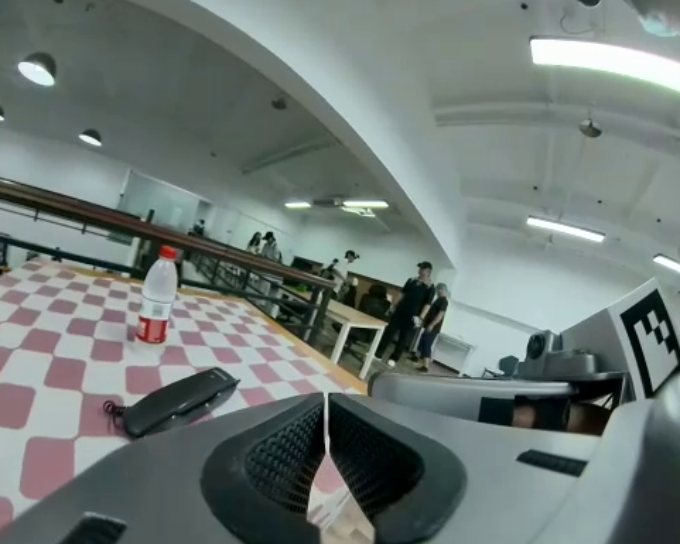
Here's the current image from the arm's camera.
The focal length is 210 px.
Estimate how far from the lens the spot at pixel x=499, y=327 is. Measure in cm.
338.3 cm
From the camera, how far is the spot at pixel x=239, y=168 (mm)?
5039 mm
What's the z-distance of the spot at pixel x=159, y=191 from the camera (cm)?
399.0 cm
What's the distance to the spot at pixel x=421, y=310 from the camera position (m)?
3.052 m
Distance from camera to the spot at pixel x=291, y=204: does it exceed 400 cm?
yes
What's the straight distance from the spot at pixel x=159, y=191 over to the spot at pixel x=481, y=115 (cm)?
626.9 cm
